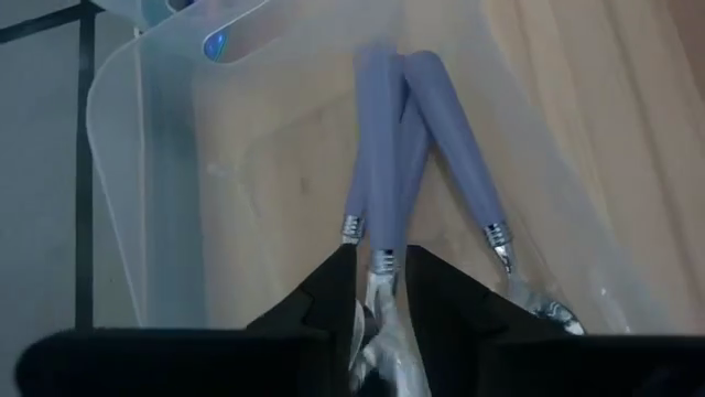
(1) For the log: distance between the lavender-handled spoon located at (380, 145) and the surface at (303, 39)? A rough figure will do.
Solution: 4 in
(2) Calculate the distance from the surface at (303, 368) to the surface at (685, 114). A rough figure will do.
Solution: 8 in
(3) Depth of the surface at (348, 193) from the viewer? A rough figure will do.
Solution: 6 in
(4) Distance from camera to the surface at (685, 114) minus distance to the surface at (303, 368): what is it? A rough figure will do.
Solution: 5 in
(5) Work out how far the lavender-handled spoon located at (380, 145) is from the camera's viewpoint. A rough figure will do.
Solution: 6 in
